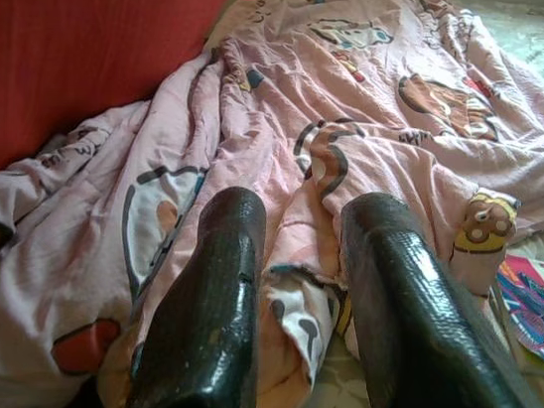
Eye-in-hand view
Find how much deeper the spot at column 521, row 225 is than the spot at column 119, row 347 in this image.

The depth offset of the spot at column 521, row 225 relative to the spot at column 119, row 347 is 152 mm.

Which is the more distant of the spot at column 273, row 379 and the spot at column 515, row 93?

Between the spot at column 273, row 379 and the spot at column 515, row 93, the greater distance from the camera belongs to the spot at column 515, row 93.

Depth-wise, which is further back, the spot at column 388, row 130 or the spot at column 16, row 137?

Of the spot at column 388, row 130 and the spot at column 16, row 137, the more distant from the viewpoint is the spot at column 388, row 130.

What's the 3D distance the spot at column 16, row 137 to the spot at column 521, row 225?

The actual distance between the spot at column 16, row 137 and the spot at column 521, row 225 is close to 597 mm.

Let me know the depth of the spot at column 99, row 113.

The z-distance from the camera to the spot at column 99, row 113 is 505 mm.

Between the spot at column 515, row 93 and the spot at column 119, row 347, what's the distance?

Straight-line distance, the spot at column 515, row 93 to the spot at column 119, row 347: 832 mm.

